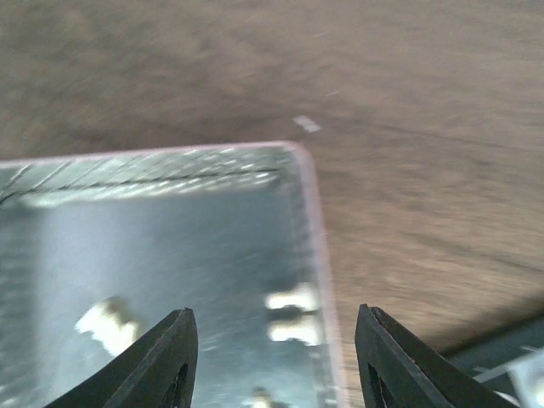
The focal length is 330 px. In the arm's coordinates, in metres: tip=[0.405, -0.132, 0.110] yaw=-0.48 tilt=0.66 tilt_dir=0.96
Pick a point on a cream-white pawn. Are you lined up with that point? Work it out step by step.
Cream-white pawn: pixel (304, 329)
Where the gripper would land if lowered vertically: (260, 305)
Gap right in the image ≈ 0.023 m
Gap up in the image ≈ -0.012 m
Image right, in the arm's axes = (cos(yaw), sin(yaw)) = (cos(-0.48), sin(-0.48)) = (0.887, -0.462)
Image up, in the arm's axes = (-sin(yaw), cos(yaw)) = (0.462, 0.887)
Move = gap right * image right + gap up * image up = 0.023 * (0.887, -0.462) + (-0.012) * (0.462, 0.887) = (0.015, -0.021) m
New position = tip + move = (0.405, -0.132) + (0.015, -0.021) = (0.420, -0.153) m
Distance to move = sqrt(0.015^2 + (-0.021)^2) = 0.026 m
Lined up (within 0.02 m)? 0.026 >= 0.02, so no
